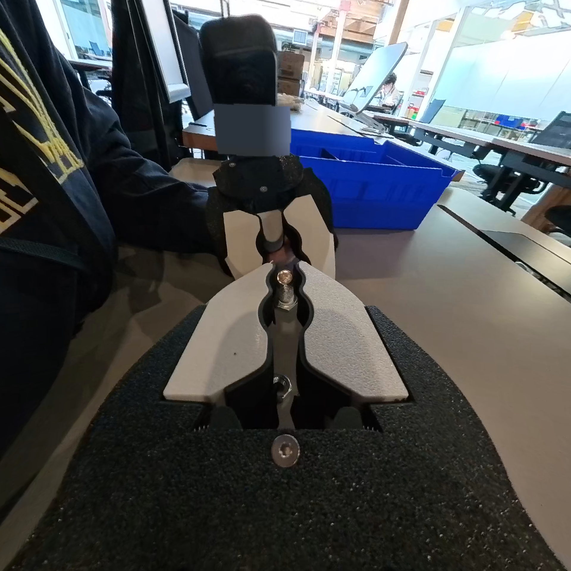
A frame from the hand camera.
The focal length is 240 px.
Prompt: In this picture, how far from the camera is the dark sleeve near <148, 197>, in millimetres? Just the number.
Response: 269

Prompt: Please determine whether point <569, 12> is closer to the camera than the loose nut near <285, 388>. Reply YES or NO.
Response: NO

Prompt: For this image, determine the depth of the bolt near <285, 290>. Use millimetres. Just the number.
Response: 127

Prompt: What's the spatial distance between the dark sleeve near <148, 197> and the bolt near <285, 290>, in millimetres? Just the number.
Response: 232

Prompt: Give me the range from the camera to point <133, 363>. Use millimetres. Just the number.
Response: 177

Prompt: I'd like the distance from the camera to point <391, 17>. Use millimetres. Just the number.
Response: 4532

